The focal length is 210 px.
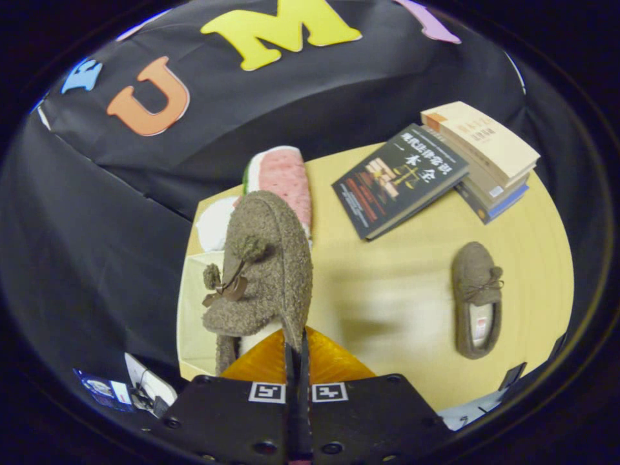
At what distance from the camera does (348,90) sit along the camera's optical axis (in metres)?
0.442

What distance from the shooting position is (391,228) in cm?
39.6

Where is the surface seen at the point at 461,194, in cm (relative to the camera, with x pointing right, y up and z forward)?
(33.9, 10.0, 36.6)

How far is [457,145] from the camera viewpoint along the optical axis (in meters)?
0.305

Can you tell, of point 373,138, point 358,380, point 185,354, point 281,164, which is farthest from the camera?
point 373,138

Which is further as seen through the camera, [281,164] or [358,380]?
[281,164]

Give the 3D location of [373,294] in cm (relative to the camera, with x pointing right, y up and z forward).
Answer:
(12.1, -13.4, 36.5)

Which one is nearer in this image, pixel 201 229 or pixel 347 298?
pixel 347 298

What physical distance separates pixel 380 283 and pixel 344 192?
0.233 meters

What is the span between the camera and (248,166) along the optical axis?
0.472 meters

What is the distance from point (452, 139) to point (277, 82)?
47.2cm

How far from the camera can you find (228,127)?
540mm

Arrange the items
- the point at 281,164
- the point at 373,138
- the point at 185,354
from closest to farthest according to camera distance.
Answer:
1. the point at 185,354
2. the point at 281,164
3. the point at 373,138

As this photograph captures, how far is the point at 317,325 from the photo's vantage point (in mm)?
377

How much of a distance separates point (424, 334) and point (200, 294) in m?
0.469

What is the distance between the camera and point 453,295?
0.297 meters

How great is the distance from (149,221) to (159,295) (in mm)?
430

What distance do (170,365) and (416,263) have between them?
1304 millimetres

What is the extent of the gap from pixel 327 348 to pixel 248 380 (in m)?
0.053

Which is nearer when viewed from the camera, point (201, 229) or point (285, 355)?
point (285, 355)

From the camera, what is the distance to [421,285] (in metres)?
0.335

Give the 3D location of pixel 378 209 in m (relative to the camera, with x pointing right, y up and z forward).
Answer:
(0.132, 0.051, 0.383)

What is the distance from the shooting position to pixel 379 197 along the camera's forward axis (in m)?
0.388
